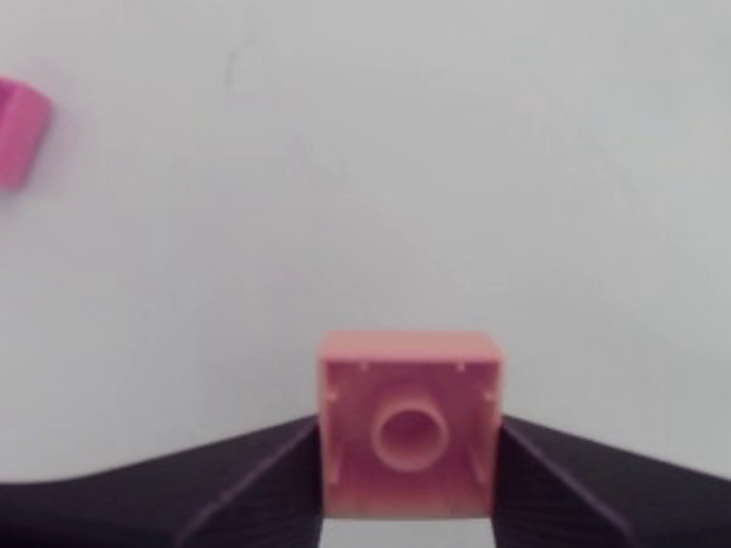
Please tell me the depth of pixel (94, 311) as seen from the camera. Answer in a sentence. That's 15.2 centimetres.
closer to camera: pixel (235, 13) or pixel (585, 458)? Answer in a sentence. It's pixel (585, 458).
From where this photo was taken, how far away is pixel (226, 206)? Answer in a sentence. I'd say 15.2 centimetres.
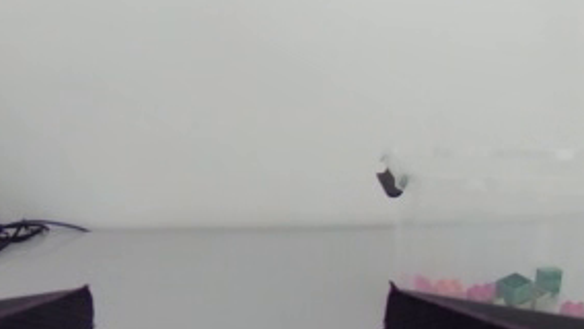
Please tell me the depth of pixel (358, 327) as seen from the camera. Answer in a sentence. That's 46.8 centimetres.
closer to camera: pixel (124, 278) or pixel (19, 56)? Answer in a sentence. It's pixel (124, 278).
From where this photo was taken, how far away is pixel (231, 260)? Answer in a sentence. I'd say 65.8 centimetres.
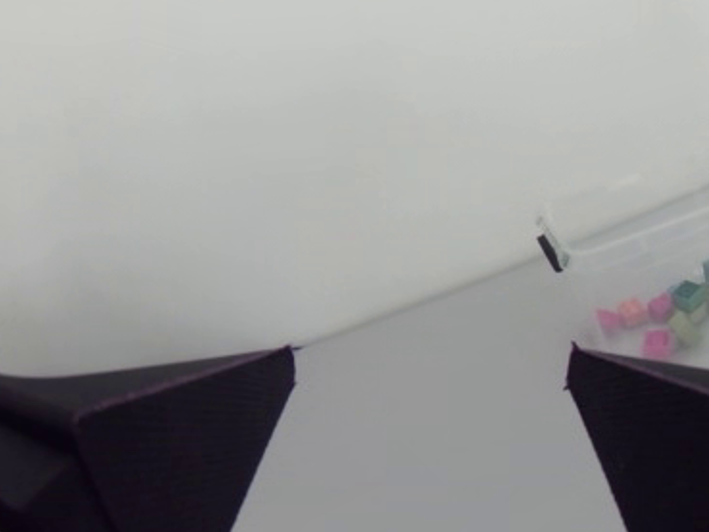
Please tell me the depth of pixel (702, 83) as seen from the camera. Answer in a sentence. That's 61.6 centimetres.
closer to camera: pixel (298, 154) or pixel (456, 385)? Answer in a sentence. It's pixel (456, 385).
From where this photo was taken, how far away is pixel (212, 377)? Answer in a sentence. I'd say 7.5 centimetres.
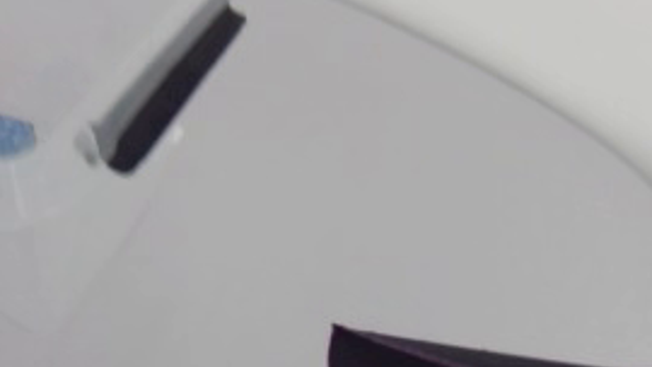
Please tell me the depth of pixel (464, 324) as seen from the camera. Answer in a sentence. That's 36.7 centimetres.
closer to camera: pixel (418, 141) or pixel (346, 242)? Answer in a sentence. It's pixel (346, 242).
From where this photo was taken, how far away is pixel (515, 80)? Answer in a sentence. I'd say 58.3 centimetres.
